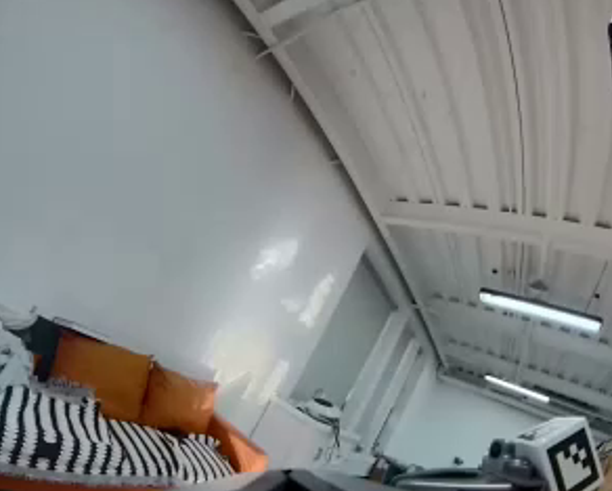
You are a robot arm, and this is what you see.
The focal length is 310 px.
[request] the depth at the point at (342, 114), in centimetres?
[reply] 235.5 centimetres or so.
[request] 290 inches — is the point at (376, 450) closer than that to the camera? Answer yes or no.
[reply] yes
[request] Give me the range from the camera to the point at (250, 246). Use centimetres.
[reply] The point at (250, 246) sits about 208.9 centimetres away.
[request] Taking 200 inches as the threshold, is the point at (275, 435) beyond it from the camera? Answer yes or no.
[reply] no
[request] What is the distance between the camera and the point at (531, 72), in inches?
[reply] The camera is 56.6 inches from the point at (531, 72).
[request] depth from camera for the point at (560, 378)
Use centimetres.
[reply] Its depth is about 392.8 centimetres.
